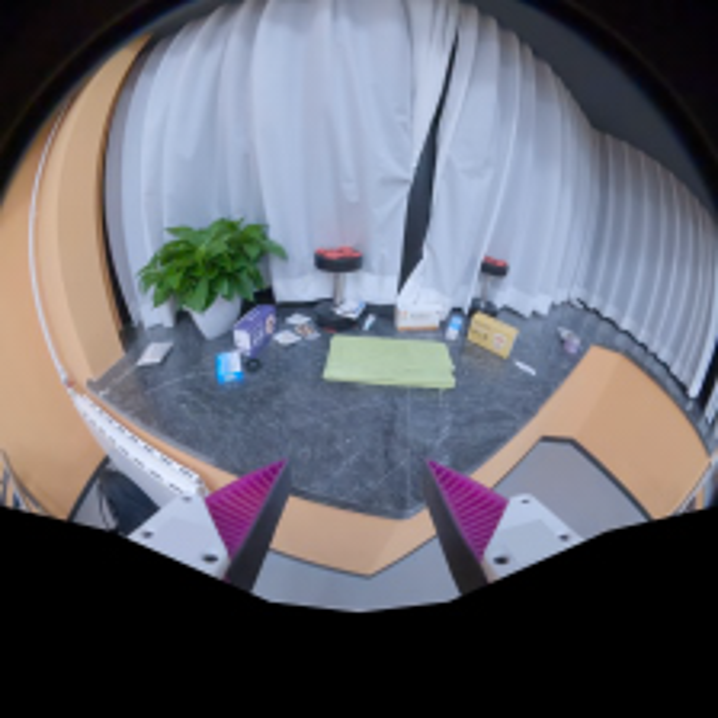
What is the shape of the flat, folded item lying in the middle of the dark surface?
It is roughly rectangular.
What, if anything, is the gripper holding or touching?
The gripper is not holding or touching anything.
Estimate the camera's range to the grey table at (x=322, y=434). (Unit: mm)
601mm
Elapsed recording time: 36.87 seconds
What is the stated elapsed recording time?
36.87 seconds
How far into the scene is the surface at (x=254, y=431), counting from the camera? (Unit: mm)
590mm
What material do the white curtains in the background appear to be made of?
Thin fabric
